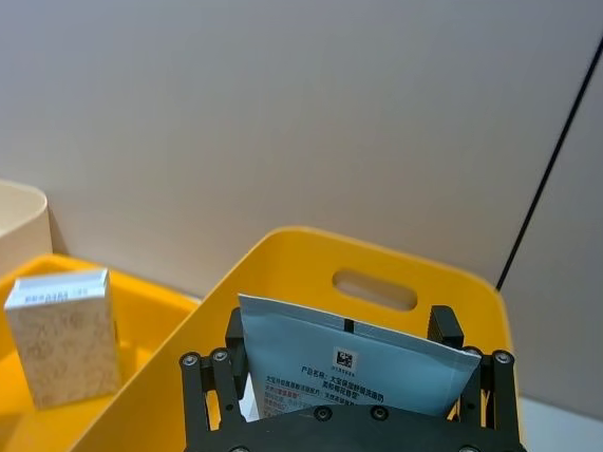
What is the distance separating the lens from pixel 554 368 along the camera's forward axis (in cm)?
35.7

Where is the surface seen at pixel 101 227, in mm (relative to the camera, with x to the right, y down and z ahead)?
(-219, 2, 462)

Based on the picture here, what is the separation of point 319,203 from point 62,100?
0.263 metres

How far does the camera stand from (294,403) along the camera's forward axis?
0.150 m

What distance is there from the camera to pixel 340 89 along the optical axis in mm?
313

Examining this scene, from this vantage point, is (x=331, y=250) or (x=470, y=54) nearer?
(x=470, y=54)

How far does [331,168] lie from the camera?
34.4 centimetres

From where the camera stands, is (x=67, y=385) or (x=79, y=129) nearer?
(x=67, y=385)

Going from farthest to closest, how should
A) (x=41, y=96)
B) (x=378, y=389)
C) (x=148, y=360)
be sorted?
(x=41, y=96)
(x=148, y=360)
(x=378, y=389)

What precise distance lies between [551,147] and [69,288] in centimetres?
35.3

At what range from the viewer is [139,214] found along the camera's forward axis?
0.436m

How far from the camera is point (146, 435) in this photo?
230mm

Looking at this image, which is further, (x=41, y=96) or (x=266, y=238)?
(x=41, y=96)

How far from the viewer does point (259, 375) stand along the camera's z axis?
15.1cm

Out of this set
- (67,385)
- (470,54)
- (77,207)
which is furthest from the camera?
(77,207)

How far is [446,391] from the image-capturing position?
12.3 cm

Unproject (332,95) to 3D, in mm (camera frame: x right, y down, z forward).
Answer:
(23, -99, 317)

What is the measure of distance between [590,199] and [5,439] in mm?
454

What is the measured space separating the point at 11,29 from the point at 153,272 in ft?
0.859

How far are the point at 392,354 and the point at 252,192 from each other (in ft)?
0.896

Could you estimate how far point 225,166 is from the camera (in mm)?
376

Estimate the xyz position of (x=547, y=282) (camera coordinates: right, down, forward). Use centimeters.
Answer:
(19.9, 4.6, 32.5)

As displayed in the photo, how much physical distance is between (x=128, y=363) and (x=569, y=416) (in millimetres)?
403
